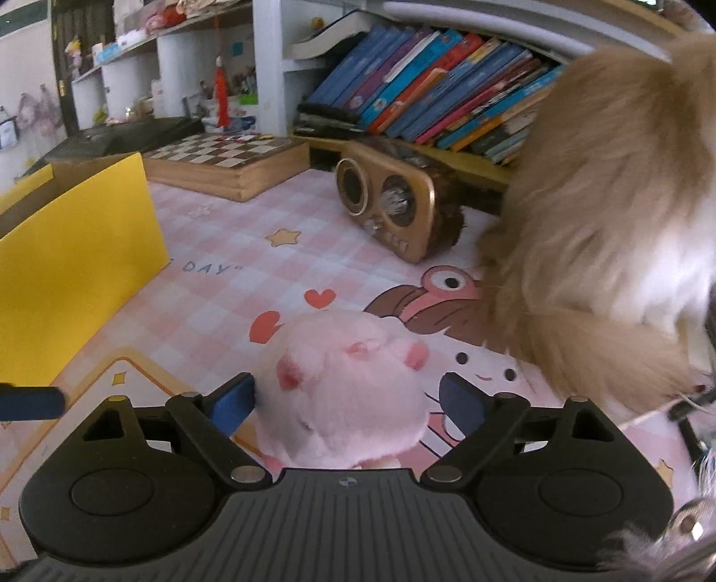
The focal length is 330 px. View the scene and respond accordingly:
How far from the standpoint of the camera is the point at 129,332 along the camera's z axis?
0.746 ft

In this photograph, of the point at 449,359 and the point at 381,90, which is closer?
the point at 449,359

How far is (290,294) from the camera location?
26.4 cm

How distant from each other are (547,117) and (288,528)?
318mm

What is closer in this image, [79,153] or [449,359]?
[449,359]

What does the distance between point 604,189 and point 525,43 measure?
0.288m

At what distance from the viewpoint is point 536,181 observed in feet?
0.717

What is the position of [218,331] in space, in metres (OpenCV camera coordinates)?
(-0.093, 0.025, 0.232)

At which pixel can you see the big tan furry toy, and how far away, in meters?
(604, 201), 0.166 meters

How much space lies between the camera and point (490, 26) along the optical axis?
0.949 feet

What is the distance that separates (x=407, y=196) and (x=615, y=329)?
7.66 inches

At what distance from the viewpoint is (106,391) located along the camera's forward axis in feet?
0.607

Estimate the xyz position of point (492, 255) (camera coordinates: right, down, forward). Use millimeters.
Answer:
(134, -38, 283)

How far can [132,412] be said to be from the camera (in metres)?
0.072

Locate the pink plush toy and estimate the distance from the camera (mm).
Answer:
[345, 394], 94 mm

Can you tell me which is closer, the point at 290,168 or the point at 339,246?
the point at 339,246

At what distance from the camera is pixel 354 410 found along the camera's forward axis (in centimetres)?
9.3

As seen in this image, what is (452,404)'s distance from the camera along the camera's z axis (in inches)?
4.45

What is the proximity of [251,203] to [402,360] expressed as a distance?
1.123 ft
